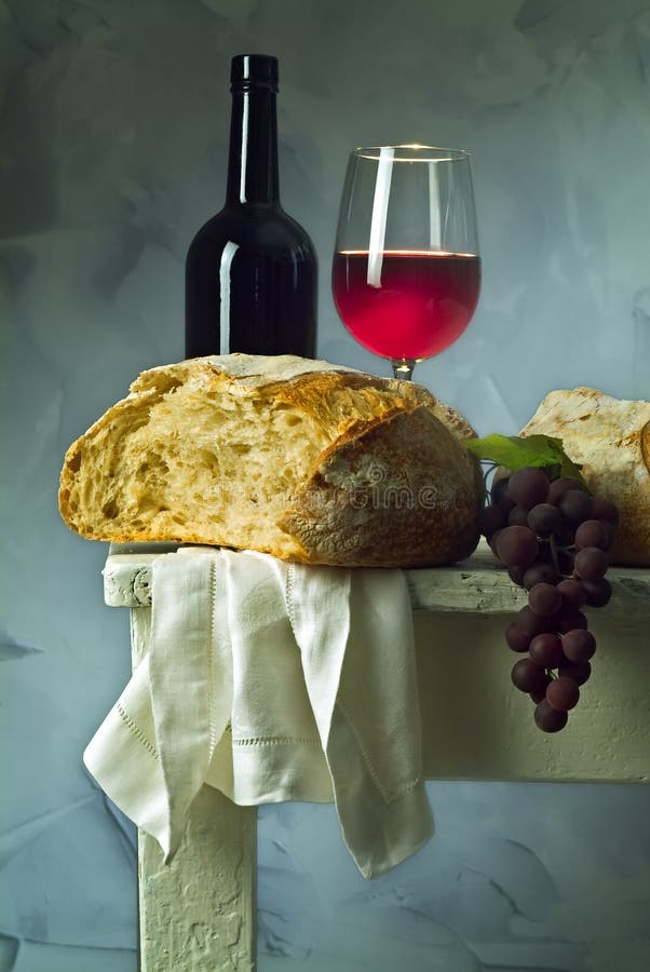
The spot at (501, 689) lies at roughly 103.0 cm from the camera.
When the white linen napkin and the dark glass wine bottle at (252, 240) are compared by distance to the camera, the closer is the white linen napkin.
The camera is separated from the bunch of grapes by 96.5 cm.
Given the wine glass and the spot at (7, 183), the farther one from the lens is the spot at (7, 183).
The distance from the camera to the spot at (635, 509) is 101.7 cm.
